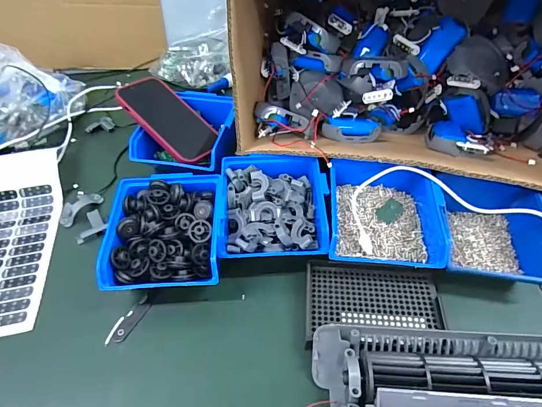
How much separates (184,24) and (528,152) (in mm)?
600

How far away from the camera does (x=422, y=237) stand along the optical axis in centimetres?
40.3

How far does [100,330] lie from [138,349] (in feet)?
0.156

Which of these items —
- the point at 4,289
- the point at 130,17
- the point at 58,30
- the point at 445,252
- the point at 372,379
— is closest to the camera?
the point at 372,379

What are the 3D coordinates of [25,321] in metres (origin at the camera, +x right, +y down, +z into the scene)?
(-0.261, 0.125, 0.379)

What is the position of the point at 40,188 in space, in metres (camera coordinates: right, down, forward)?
(-0.316, -0.020, 0.489)

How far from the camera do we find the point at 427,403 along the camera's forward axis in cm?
25.3

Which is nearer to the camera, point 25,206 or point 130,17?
point 25,206

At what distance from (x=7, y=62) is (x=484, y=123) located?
26.18 inches

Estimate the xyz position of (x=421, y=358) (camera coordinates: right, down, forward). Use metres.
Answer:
(0.122, 0.125, 0.289)

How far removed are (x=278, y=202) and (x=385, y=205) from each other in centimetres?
12.9

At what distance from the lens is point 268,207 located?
1.385 ft

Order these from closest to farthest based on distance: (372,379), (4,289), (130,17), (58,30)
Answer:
1. (372,379)
2. (4,289)
3. (58,30)
4. (130,17)

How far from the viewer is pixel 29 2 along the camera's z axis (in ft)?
2.221

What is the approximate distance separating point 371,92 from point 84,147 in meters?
0.439

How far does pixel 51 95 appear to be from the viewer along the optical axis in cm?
57.2

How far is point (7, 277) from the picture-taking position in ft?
1.361

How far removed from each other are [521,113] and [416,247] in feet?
0.808

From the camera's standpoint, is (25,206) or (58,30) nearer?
(25,206)

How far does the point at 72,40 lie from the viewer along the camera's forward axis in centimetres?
75.9

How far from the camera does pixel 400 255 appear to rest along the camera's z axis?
1.292 feet

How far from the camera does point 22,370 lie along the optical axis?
0.344 metres

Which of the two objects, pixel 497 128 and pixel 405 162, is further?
pixel 497 128
